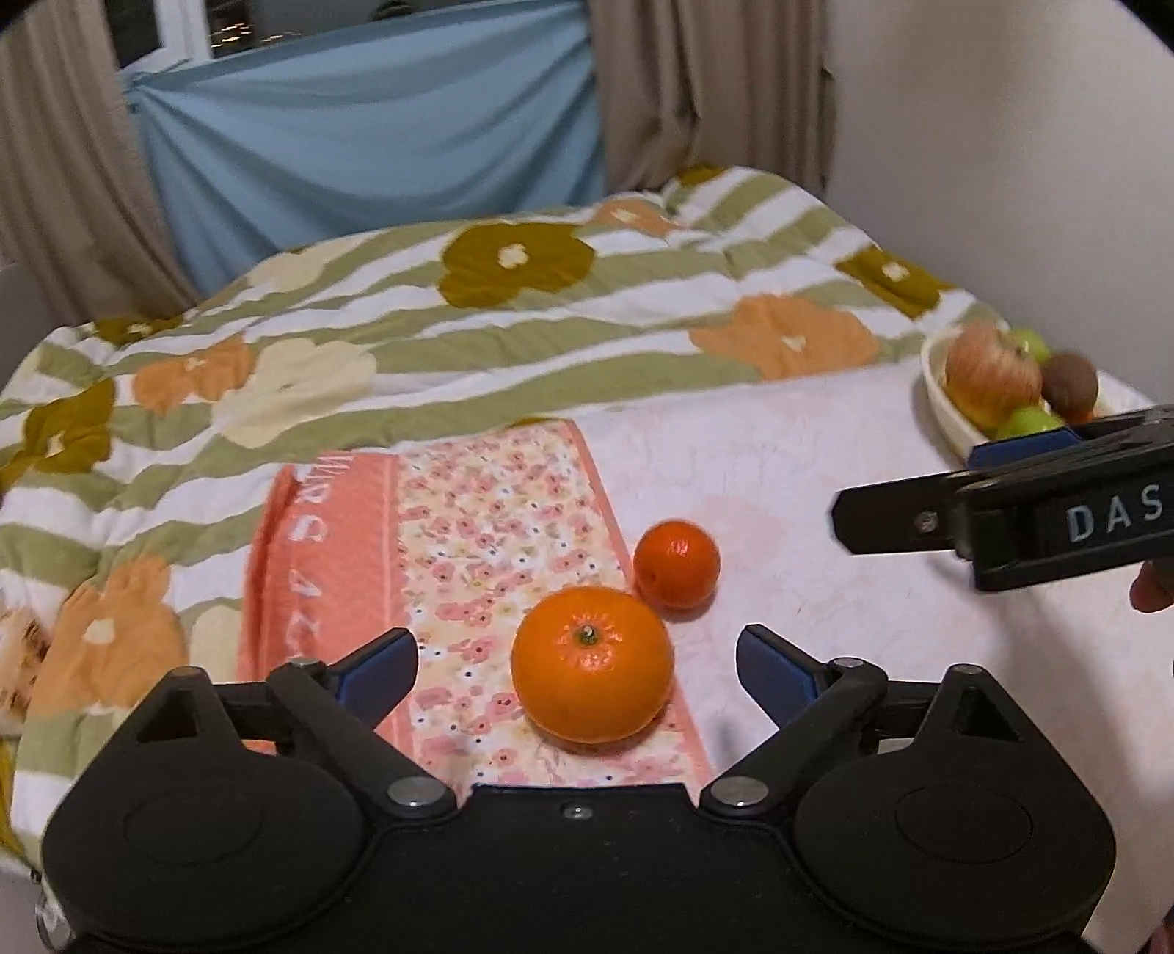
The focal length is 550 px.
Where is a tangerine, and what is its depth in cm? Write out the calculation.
Location: (593, 654)
Opposite edges: (511, 665), (673, 665)
Size in pixels = 673 − 511 = 162 px
True size ≈ 5.7 cm
Depth = focal length × true size / size in pixels = 550 × 5.7 / 162 = 19.4 cm
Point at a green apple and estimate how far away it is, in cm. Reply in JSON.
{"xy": [1025, 422], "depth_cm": 23.2}
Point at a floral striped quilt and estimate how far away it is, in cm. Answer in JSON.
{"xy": [148, 435], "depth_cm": 64.4}
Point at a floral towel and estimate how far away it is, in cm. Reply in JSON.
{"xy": [442, 541], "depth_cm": 26.8}
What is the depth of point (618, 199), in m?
1.104
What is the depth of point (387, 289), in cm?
84.3
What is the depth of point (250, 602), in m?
0.206
